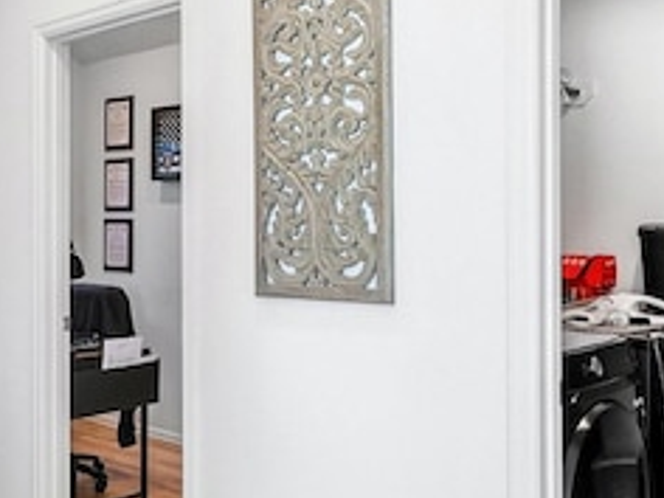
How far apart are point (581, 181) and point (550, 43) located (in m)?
1.78

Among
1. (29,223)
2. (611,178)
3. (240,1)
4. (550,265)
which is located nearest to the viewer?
(550,265)

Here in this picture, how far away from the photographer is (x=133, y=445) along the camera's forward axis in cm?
464

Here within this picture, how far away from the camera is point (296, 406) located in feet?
7.78

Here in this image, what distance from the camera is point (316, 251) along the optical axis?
229cm

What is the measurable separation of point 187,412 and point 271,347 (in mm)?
410

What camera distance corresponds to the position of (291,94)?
2.32m

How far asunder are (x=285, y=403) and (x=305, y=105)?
0.79m

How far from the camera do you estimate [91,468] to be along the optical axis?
3.95m

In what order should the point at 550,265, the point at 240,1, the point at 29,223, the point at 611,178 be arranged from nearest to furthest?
the point at 550,265 < the point at 240,1 < the point at 29,223 < the point at 611,178

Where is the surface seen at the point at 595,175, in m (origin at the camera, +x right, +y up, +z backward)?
(0.97, 0.28, -3.66)

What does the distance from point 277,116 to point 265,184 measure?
0.18 metres

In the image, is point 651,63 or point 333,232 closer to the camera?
point 333,232

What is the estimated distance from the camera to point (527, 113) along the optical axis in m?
1.98

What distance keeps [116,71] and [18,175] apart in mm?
2316

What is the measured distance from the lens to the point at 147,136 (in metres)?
5.09

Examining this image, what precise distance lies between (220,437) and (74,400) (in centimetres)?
108

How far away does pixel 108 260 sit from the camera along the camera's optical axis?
17.5ft

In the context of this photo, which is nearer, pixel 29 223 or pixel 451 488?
pixel 451 488

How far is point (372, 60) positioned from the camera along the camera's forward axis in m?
2.17

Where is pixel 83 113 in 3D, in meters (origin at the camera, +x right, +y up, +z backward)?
(-1.60, 0.87, -5.46)

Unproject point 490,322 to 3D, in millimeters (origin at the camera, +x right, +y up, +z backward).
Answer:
(332, -160, -2048)

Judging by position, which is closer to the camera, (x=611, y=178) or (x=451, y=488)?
(x=451, y=488)
